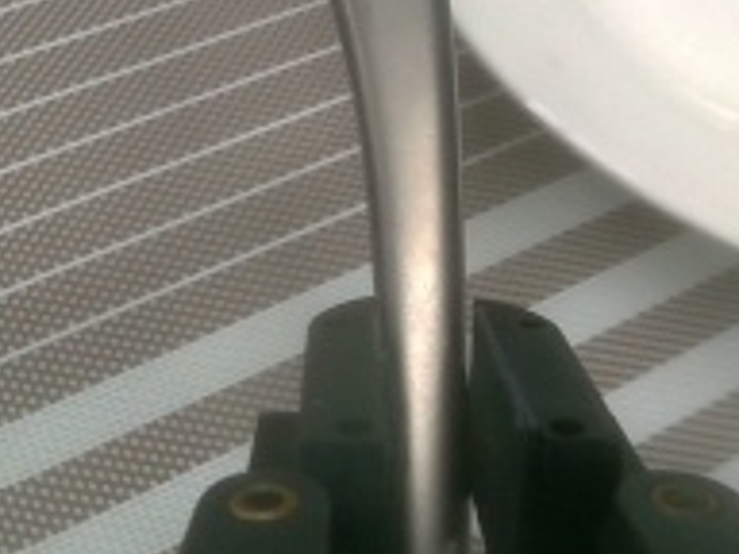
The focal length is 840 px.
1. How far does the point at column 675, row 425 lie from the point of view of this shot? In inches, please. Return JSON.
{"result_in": 6.5}
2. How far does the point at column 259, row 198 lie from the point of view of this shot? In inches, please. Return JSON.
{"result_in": 6.8}
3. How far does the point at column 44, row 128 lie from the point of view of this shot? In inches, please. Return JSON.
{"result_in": 6.8}
